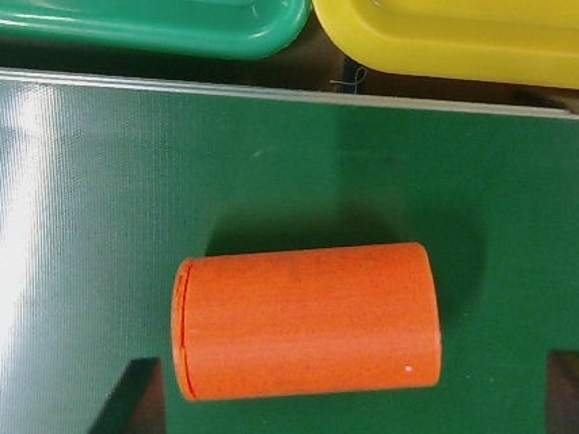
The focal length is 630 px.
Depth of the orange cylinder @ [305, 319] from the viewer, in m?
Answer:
Approximately 0.189 meters.
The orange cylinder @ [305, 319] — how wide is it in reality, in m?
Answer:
Around 0.044 meters across.
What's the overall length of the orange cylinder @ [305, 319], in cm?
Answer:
I'd guess 8.1 centimeters.
